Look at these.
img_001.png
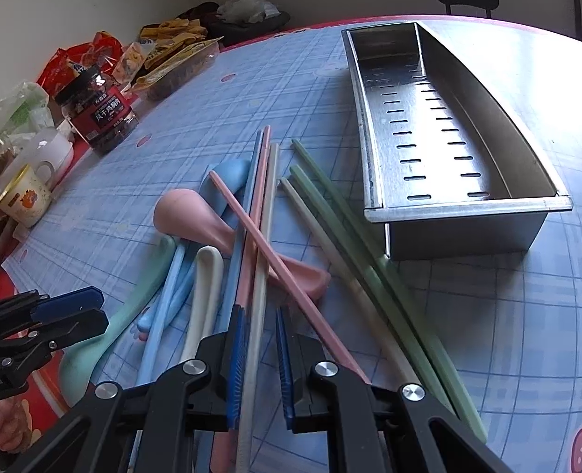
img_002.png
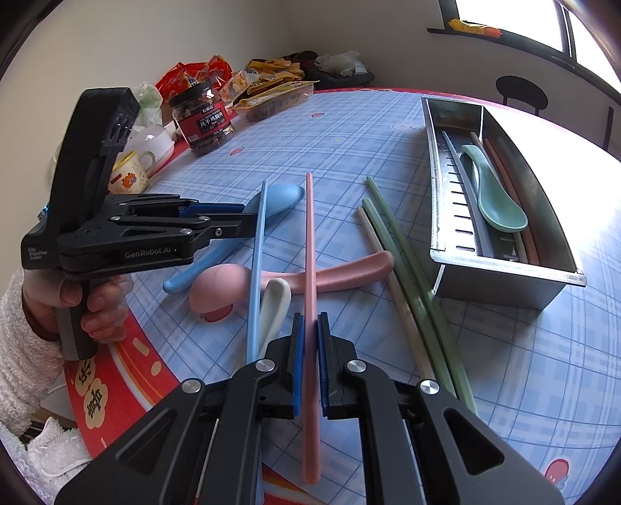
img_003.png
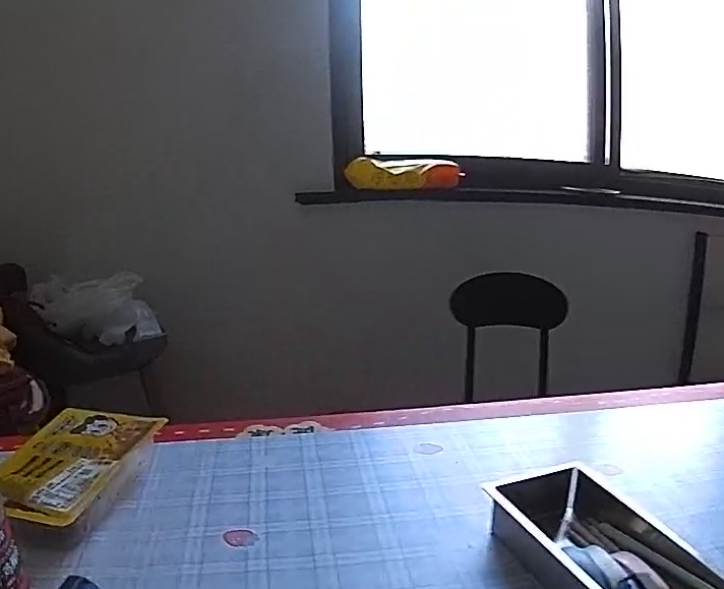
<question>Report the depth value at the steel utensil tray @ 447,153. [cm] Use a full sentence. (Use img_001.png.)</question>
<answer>From the lens, the steel utensil tray @ 447,153 is about 16.6 cm away.</answer>
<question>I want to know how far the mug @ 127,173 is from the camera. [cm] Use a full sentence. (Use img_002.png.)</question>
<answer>The camera sees the mug @ 127,173 at a depth of 34.4 cm.</answer>
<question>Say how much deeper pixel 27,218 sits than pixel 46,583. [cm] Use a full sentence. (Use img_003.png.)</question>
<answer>How much farther pixel 27,218 is than pixel 46,583 from the camera: 86.3 cm.</answer>
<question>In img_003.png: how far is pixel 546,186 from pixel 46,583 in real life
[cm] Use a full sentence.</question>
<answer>The direct distance between pixel 46,583 and pixel 546,186 works out to 142.0 cm.</answer>
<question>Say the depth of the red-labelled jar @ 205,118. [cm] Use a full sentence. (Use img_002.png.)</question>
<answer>The z-distance from the camera to the red-labelled jar @ 205,118 is 35.3 cm.</answer>
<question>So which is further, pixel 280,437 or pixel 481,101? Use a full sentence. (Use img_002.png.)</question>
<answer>Between pixel 280,437 and pixel 481,101, the more distant from the lens is pixel 481,101.</answer>
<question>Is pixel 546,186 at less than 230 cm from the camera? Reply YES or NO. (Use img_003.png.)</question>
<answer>YES</answer>
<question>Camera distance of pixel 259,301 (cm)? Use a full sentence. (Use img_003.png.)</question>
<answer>Judging by eye, pixel 259,301 is 137.6 cm from the camera.</answer>
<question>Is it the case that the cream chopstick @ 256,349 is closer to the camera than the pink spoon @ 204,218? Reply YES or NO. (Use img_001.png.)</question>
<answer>YES</answer>
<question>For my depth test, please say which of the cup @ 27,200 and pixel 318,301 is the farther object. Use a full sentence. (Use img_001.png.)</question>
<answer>Seen from the camera, of the cup @ 27,200 and pixel 318,301 the further one is the cup @ 27,200.</answer>
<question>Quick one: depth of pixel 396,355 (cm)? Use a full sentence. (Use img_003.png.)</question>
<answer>The estimated depth of pixel 396,355 from the camera is 144.2 cm.</answer>
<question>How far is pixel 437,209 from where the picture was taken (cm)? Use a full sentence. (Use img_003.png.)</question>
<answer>The camera's distance to pixel 437,209 comes out to 140.4 cm.</answer>
